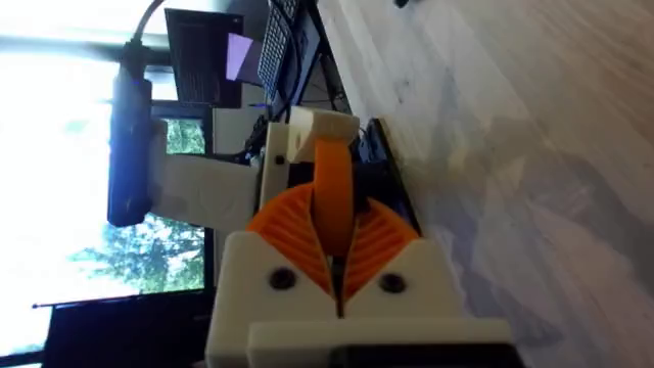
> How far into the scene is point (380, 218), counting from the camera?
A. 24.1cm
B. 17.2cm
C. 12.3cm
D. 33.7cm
B. 17.2cm
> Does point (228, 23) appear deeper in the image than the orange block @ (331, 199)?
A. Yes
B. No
A. Yes
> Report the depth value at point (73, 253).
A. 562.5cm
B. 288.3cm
B. 288.3cm
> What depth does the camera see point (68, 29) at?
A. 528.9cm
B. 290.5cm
B. 290.5cm
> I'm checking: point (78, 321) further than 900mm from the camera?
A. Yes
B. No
A. Yes
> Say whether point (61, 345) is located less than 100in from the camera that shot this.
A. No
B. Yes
B. Yes
